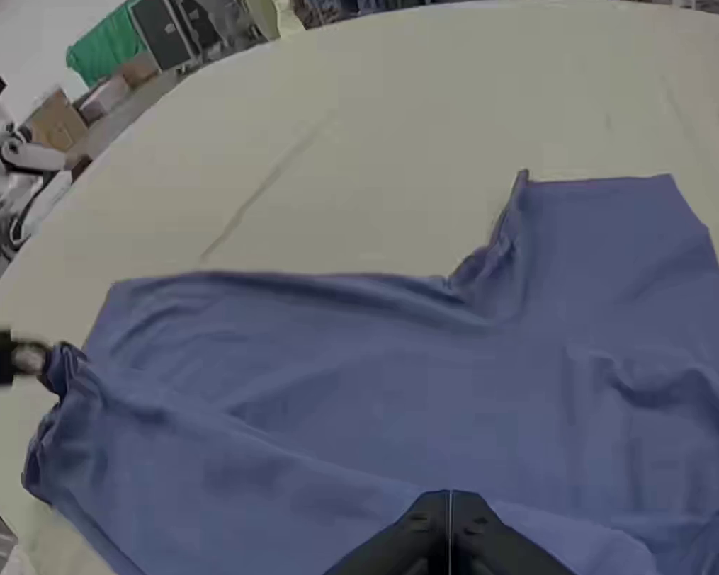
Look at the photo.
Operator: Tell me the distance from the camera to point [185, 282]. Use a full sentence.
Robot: Measured from the camera, point [185, 282] is 429 millimetres away.
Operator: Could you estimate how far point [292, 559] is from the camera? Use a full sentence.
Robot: The camera is separated from point [292, 559] by 208 millimetres.
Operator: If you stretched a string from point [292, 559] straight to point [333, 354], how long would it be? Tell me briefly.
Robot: Straight-line distance, point [292, 559] to point [333, 354]: 145 millimetres.
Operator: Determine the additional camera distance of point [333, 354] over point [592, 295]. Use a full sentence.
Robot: Depth-wise, point [333, 354] exceeds point [592, 295] by 44 millimetres.
